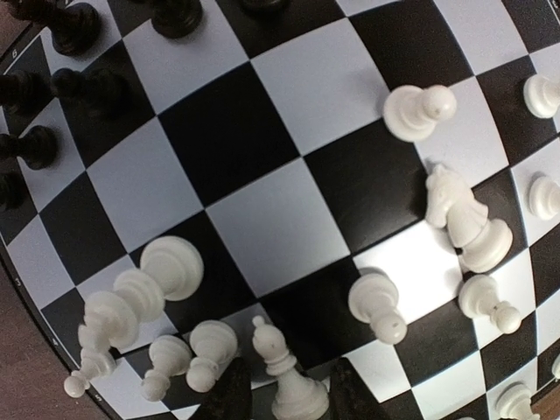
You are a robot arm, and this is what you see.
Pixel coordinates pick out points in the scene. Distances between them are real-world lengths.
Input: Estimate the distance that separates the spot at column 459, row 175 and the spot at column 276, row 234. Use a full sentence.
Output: Between the spot at column 459, row 175 and the spot at column 276, row 234, the distance is 57 mm.
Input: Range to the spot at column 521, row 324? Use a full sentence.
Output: Along the camera's viewing axis, the spot at column 521, row 324 is 91 mm out.
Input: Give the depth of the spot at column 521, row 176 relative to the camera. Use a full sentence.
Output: Seen from the camera, the spot at column 521, row 176 lies at a depth of 80 mm.
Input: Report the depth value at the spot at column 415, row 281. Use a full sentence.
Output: In this image, the depth of the spot at column 415, row 281 is roughly 87 mm.
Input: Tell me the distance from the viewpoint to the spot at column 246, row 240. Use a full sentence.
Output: Relative to the camera, the spot at column 246, row 240 sits at a depth of 85 mm.
